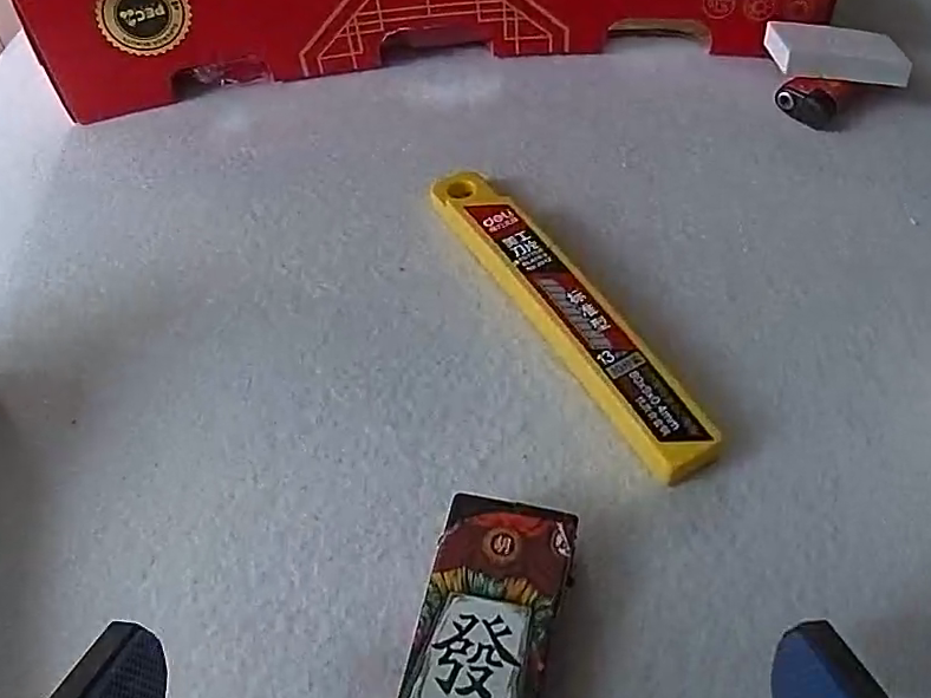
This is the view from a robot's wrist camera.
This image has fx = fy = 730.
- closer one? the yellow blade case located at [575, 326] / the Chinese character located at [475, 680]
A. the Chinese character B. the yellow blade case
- A. the Chinese character
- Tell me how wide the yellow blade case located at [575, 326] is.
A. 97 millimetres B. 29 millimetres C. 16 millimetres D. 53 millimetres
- C. 16 millimetres
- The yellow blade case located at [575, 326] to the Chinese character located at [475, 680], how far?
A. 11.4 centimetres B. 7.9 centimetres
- B. 7.9 centimetres
